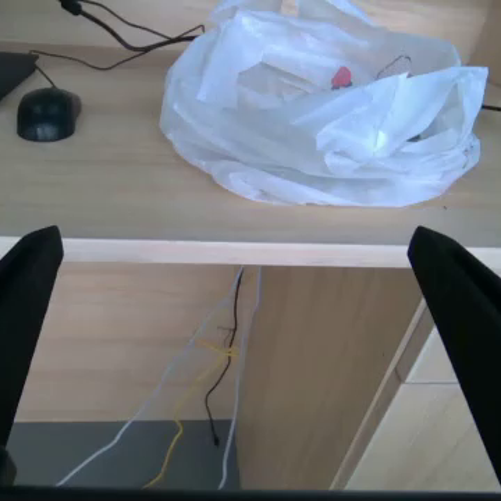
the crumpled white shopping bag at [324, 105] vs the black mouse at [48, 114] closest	crumpled white shopping bag
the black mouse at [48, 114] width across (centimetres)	5.3
